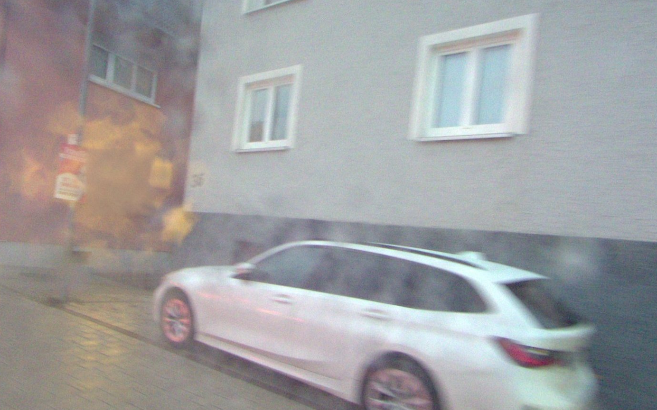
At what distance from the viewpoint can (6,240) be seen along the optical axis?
10.5m

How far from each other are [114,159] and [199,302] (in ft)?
32.1

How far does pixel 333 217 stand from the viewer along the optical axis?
6.74 metres

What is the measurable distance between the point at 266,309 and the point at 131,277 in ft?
34.4

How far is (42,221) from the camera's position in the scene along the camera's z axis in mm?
11303

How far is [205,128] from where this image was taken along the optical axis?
8705mm

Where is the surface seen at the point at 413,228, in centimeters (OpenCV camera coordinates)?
(105, 29, 600)

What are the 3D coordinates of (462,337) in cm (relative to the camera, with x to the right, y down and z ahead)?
(94, 91, 336)

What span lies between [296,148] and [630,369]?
4920 millimetres

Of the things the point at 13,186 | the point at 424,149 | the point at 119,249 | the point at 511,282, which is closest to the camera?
the point at 511,282

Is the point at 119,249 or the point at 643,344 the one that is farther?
the point at 119,249

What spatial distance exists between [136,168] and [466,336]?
41.8ft

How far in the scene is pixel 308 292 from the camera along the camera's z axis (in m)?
4.15

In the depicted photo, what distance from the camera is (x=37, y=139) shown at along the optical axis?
1117 centimetres

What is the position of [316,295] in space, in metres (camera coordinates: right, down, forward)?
(-0.11, 0.77, 4.11)

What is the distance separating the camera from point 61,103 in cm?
1171

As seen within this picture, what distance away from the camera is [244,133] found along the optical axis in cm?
820

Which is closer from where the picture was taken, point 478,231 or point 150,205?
point 478,231

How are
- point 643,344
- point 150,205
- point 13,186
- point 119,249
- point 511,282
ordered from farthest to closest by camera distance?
point 150,205
point 119,249
point 13,186
point 643,344
point 511,282

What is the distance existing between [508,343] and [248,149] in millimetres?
5799

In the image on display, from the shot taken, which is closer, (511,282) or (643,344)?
(511,282)

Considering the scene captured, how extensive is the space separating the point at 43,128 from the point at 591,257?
11.9 metres

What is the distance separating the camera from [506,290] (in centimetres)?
344
